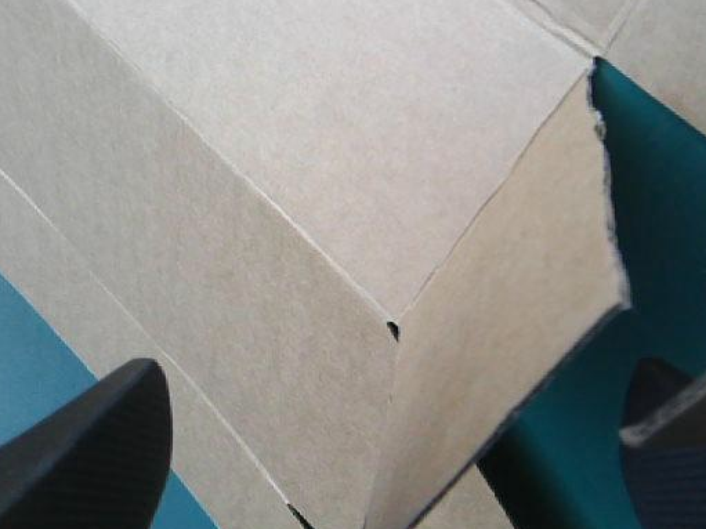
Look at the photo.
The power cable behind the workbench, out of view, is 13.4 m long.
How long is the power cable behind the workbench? The power cable behind the workbench is 13.4 m long.
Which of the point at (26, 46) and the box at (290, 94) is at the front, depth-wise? The box at (290, 94)
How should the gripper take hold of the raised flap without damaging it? Pinch the flap gently on both faces and avoid bending it sharply or crushing its edge.
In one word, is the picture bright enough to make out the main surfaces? Yes
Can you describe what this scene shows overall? Plain brown cardboard, with folded panels and crease lines, fills most of the view and rests over a blue-green surface. One flap sticks up toward the camera, showing a rough edge. Dark gripper fingers reach in at the lower left and right.
